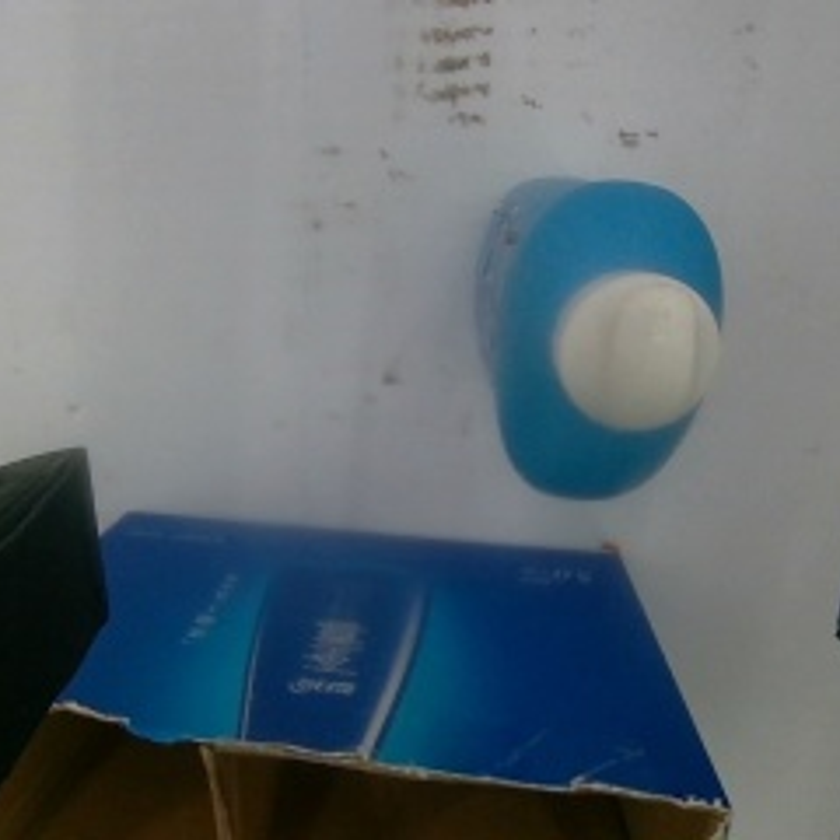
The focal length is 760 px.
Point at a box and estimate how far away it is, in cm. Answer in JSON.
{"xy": [404, 656], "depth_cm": 27.3}
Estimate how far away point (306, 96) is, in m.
0.323
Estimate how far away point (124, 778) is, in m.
0.334
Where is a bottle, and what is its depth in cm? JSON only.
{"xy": [603, 341], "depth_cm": 15.2}
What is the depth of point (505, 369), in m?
0.190
